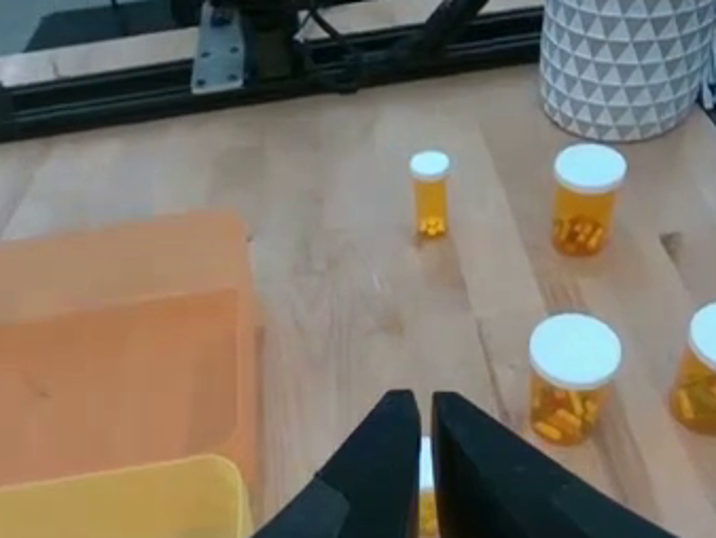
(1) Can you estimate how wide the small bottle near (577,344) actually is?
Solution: approx. 3.7 centimetres
